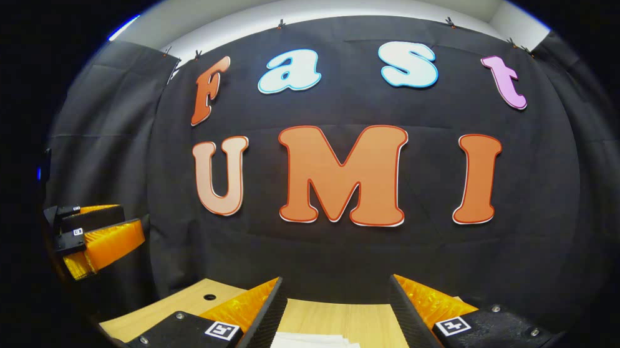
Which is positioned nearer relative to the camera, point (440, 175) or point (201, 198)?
point (440, 175)

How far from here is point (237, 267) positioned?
72.5 centimetres

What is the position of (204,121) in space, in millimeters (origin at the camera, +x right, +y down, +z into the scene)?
(-470, -288, 811)

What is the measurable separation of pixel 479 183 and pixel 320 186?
0.48 meters

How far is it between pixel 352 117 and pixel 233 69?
62.8cm

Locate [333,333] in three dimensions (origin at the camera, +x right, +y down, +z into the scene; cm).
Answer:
(5.9, 52.4, 42.1)

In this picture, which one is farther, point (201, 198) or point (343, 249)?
point (201, 198)

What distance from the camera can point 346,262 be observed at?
1.863 feet

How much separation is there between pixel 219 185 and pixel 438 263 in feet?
2.75

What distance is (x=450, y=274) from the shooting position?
45.4 cm

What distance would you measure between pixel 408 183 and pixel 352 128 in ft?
0.78

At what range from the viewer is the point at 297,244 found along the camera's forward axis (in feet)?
2.06

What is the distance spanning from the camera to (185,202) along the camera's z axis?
0.85 m

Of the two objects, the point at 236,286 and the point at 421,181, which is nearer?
the point at 421,181

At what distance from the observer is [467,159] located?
462mm

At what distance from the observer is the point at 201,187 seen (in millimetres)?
797

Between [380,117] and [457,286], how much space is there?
654 millimetres

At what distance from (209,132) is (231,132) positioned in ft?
0.45

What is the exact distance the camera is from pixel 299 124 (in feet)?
2.07

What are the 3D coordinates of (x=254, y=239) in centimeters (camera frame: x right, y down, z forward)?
(-20.3, 26.1, 68.6)

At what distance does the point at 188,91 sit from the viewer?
928mm
